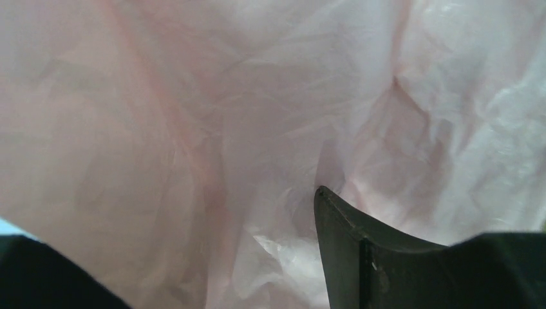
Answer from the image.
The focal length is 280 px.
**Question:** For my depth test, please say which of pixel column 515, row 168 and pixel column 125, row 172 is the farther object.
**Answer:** Pixel column 125, row 172.

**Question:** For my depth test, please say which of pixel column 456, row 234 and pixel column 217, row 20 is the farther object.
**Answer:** Pixel column 456, row 234.

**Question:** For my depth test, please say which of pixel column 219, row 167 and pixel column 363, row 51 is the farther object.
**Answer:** Pixel column 219, row 167.

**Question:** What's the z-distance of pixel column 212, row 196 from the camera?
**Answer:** Approximately 143 mm.

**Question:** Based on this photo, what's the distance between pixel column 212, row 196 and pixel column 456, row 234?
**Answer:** Approximately 119 mm.

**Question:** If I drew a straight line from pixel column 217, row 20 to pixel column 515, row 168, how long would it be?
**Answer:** Approximately 137 mm.

